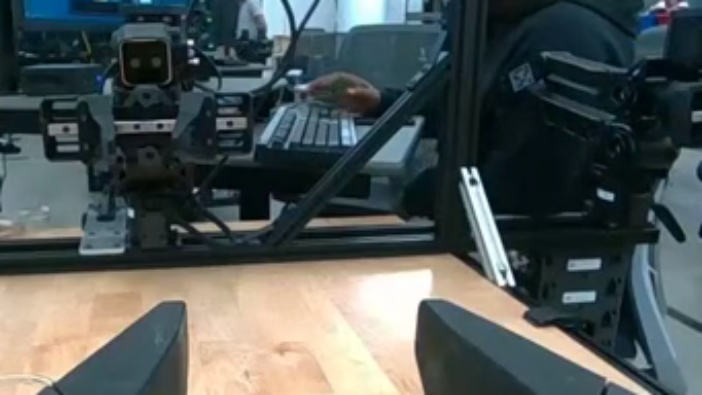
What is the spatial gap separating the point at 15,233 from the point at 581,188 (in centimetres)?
73.1

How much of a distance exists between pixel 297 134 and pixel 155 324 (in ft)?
3.287

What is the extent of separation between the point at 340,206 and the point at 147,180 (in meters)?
0.320

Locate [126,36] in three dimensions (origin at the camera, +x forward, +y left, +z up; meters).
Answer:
(0.562, 0.196, 0.142)

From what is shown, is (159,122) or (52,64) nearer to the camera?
(159,122)

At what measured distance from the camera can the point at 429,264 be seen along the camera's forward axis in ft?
2.620

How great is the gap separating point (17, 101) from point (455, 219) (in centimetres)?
79.0

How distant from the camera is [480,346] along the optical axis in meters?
0.089

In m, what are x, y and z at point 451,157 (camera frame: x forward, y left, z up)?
(0.816, -0.114, 0.047)

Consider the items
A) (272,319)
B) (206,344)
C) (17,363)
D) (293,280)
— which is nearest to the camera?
(17,363)

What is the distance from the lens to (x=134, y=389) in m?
0.071

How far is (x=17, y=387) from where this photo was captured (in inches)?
18.30

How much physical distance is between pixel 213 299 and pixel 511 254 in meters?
0.390

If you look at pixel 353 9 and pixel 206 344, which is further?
pixel 353 9

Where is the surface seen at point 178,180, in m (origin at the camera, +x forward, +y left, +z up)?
(0.715, 0.190, 0.019)

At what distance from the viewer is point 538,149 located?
916 mm

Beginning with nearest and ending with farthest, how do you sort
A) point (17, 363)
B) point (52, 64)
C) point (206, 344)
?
point (17, 363) < point (206, 344) < point (52, 64)

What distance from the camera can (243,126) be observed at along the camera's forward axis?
0.587 m

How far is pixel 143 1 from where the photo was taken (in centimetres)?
136.4

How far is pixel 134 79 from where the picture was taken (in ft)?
1.870

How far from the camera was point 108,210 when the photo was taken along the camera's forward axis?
83.9 centimetres

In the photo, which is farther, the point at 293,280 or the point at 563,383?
the point at 293,280
